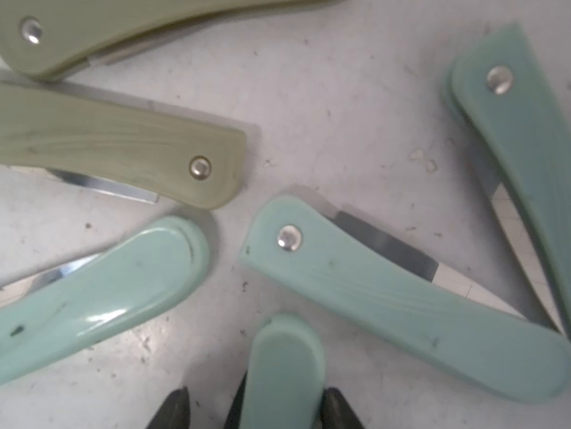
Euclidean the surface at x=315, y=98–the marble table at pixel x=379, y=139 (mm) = 21
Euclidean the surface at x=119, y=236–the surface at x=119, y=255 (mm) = 12
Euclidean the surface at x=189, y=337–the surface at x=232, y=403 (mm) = 23
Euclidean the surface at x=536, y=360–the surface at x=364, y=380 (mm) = 47
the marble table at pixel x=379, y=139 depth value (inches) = 4
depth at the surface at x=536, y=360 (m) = 0.09
